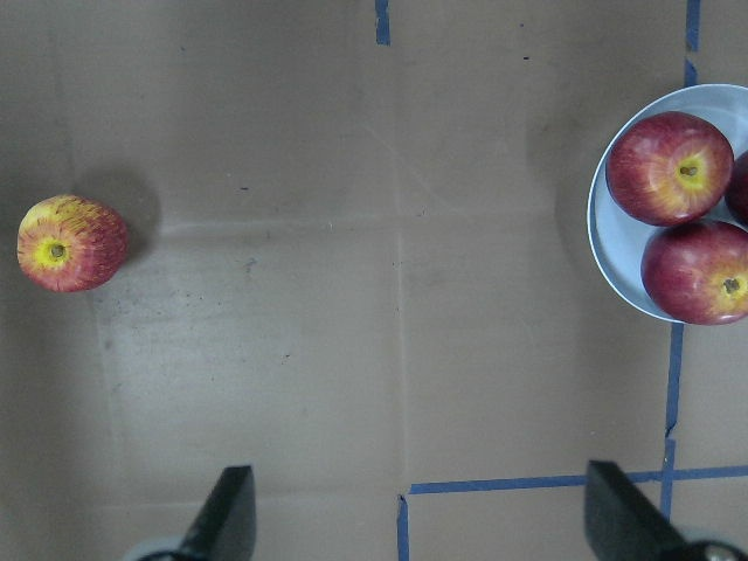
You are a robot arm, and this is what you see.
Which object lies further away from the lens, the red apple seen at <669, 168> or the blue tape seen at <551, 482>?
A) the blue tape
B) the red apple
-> A
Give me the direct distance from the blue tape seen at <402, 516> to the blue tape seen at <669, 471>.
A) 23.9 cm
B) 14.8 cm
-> A
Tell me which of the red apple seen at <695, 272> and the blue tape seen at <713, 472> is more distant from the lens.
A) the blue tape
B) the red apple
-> A
